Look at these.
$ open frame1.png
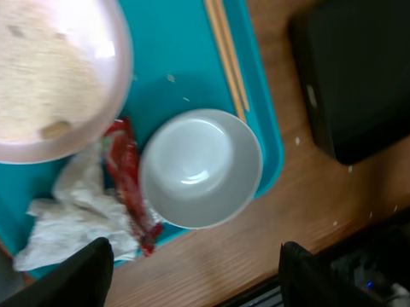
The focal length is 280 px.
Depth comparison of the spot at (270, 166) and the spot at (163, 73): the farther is the spot at (270, 166).
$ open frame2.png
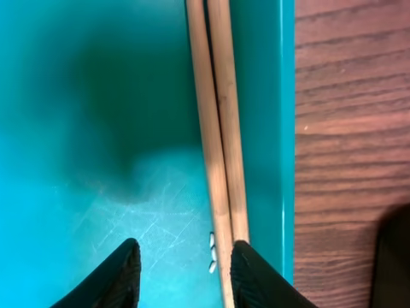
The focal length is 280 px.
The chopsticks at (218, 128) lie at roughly 104 mm from the camera.
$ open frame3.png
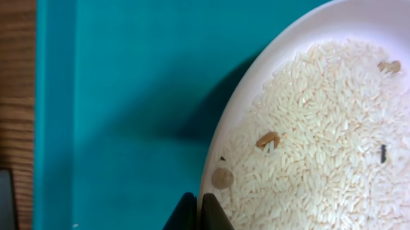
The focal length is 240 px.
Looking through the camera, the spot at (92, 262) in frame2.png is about 121 mm away.
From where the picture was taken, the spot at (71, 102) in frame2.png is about 97 mm away.
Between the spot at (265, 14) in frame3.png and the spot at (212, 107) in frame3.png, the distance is 68 mm.
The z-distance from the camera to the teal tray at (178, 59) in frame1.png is 274 mm.
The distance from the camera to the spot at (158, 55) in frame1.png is 267 mm.
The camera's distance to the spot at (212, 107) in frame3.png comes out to 153 mm.
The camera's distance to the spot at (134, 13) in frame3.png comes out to 150 mm.
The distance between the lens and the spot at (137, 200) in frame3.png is 153 mm.
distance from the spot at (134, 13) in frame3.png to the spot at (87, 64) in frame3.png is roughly 44 mm
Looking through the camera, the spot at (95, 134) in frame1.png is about 254 mm away.
